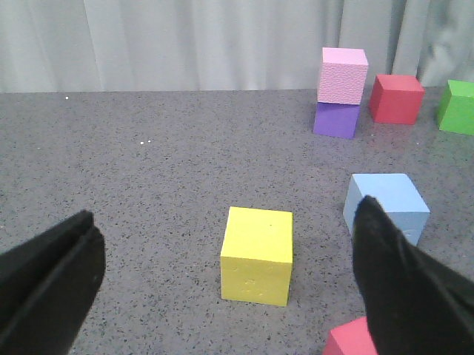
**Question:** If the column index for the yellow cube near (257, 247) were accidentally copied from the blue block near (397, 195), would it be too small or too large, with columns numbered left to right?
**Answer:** too large

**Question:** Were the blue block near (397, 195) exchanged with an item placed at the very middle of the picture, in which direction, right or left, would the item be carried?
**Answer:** right

